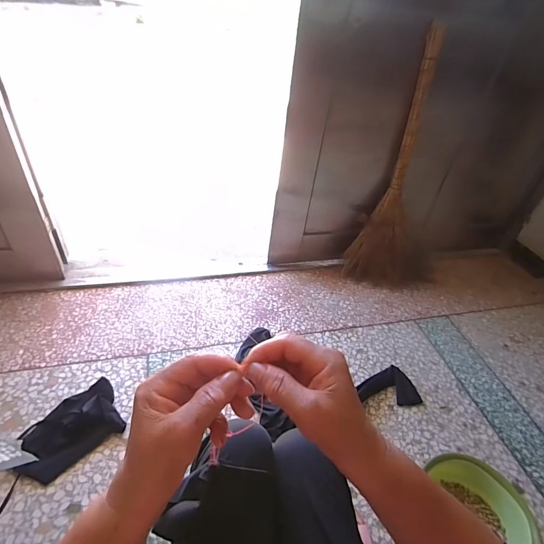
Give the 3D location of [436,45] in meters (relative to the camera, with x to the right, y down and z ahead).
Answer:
(0.512, -0.705, 1.082)

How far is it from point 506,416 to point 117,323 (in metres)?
1.33

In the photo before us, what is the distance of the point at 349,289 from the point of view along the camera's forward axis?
4.892 feet

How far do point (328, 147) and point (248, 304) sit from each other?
656mm

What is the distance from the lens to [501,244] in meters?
1.80

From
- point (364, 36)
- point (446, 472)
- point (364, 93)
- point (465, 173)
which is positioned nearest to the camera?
point (446, 472)

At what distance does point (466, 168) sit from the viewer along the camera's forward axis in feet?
4.77

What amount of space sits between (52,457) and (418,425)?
101.2 centimetres

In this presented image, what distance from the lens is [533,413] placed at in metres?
1.13

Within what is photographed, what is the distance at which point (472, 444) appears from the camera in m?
1.02

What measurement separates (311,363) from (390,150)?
4.016 feet

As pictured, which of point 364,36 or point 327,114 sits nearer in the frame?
point 364,36

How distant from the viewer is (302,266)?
1.59m

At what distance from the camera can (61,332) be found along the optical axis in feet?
3.86

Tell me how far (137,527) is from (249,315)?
106.8 centimetres

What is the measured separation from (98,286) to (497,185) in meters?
1.81

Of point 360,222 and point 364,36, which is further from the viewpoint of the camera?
point 360,222

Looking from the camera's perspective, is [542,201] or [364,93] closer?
[364,93]

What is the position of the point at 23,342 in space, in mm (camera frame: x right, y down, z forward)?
(-807, 231, 1128)

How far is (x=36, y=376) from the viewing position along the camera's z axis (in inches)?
40.84

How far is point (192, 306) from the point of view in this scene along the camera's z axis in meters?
1.32

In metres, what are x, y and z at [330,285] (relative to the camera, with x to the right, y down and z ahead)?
(0.251, 0.058, 1.494)

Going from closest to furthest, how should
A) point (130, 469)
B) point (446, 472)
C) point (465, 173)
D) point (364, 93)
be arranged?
1. point (130, 469)
2. point (446, 472)
3. point (364, 93)
4. point (465, 173)
